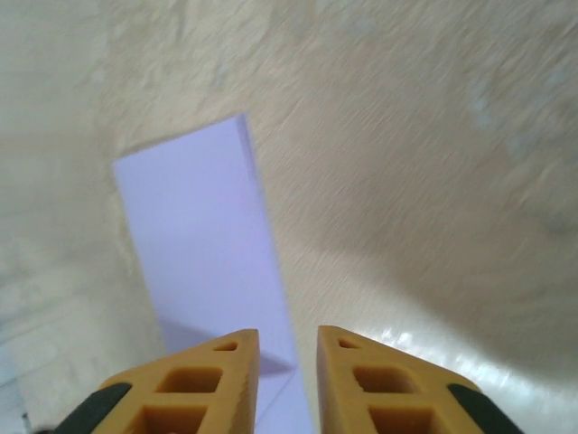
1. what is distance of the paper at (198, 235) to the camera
159 millimeters.
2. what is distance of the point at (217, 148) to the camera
137 millimeters.
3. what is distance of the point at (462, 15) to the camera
77 millimeters.
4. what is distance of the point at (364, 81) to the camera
94 millimeters.
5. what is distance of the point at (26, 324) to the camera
439 millimeters.
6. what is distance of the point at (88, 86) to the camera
192 millimeters.
